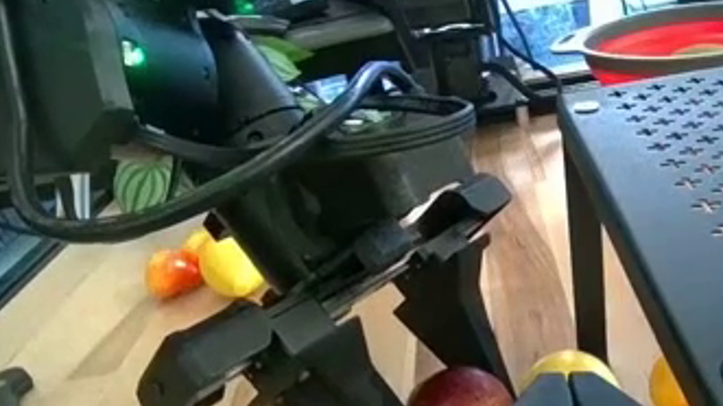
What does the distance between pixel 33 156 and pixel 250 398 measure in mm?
205

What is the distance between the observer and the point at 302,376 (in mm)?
262

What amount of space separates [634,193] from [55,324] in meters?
0.473

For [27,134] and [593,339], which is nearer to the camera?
[27,134]

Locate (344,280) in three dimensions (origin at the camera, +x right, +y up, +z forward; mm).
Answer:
(-6, -31, 283)

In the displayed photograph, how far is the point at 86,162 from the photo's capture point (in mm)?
239

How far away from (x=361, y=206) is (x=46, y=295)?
41.9cm

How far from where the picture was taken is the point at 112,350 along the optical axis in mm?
496

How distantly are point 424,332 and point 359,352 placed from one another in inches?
2.84

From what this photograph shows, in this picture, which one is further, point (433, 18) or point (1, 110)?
point (433, 18)

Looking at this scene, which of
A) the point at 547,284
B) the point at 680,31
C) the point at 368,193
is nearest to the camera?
the point at 368,193

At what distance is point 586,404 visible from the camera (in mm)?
85

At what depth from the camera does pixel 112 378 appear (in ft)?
1.506

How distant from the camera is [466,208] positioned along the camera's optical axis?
322mm

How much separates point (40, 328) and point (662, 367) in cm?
44.4

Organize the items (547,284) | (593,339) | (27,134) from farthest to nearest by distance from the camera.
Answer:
1. (547,284)
2. (593,339)
3. (27,134)

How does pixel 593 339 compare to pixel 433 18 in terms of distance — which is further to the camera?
pixel 433 18

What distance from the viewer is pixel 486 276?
0.462 m

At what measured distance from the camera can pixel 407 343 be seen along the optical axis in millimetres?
412

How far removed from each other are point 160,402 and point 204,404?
0.067ft

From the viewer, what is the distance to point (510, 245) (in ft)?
1.616

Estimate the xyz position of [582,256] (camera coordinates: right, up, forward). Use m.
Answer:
(0.102, -0.024, 0.316)

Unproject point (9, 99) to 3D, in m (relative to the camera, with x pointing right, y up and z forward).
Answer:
(-0.100, 0.029, 0.236)
